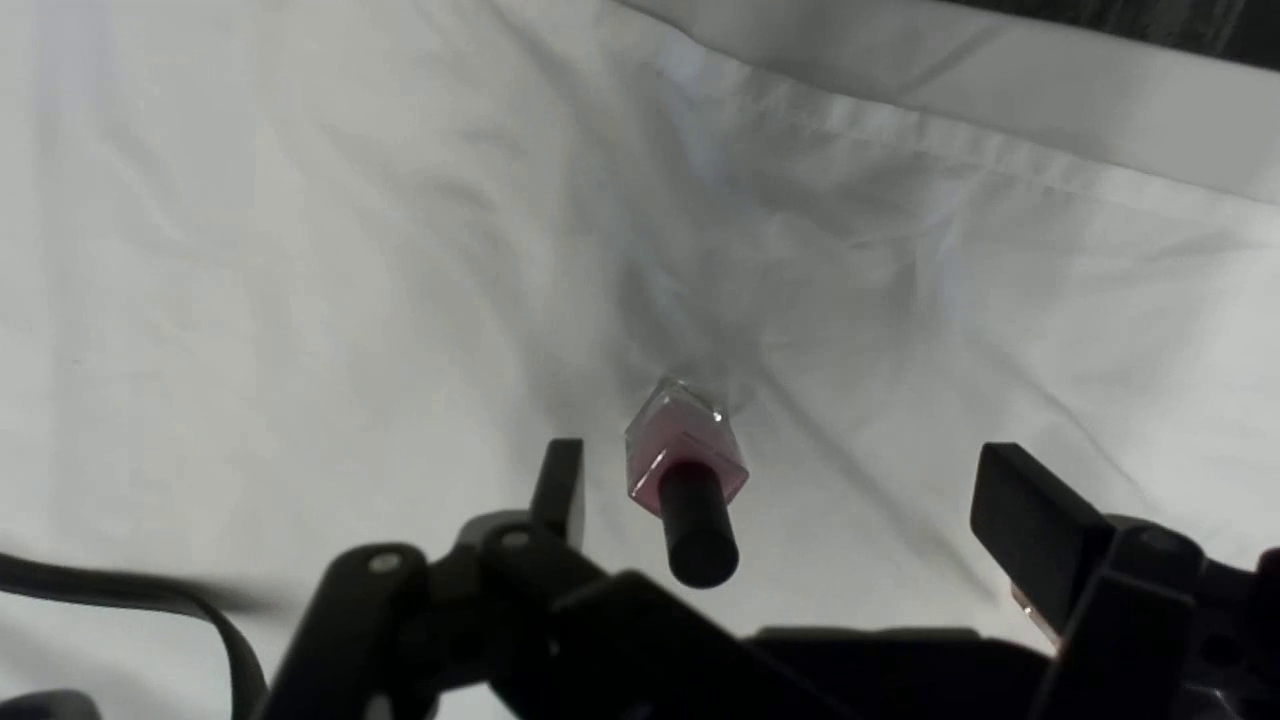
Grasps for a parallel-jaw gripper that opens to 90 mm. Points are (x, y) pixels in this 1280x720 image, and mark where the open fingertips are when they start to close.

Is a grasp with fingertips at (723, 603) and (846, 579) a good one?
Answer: No

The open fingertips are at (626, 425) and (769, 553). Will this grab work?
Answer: Yes

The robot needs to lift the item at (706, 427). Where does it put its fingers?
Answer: [[620, 505], [760, 479]]

